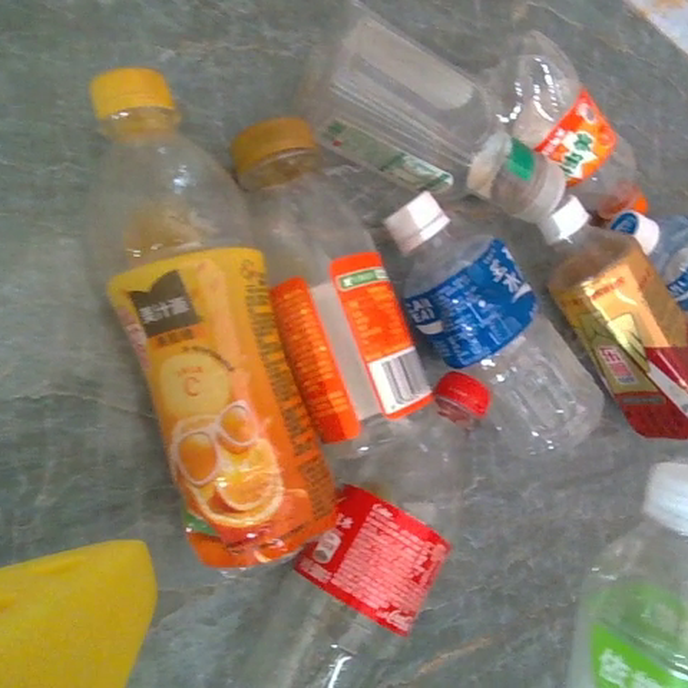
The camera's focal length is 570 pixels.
> Sanity check: how long is the orange bottle at pixel (205, 387) really (cm)?
Measured along its longest side, the orange bottle at pixel (205, 387) is about 20.0 cm.
> What's the 3D distance the orange bottle at pixel (205, 387) to the red-label bottle at pixel (370, 552) (cm)?
Between the orange bottle at pixel (205, 387) and the red-label bottle at pixel (370, 552), the distance is 10.0 cm.
> How wide is the orange bottle at pixel (205, 387) where the fingers would close on it (cm)?
A grasp on the orange bottle at pixel (205, 387) requires a jaw opening of about 5.5 cm.
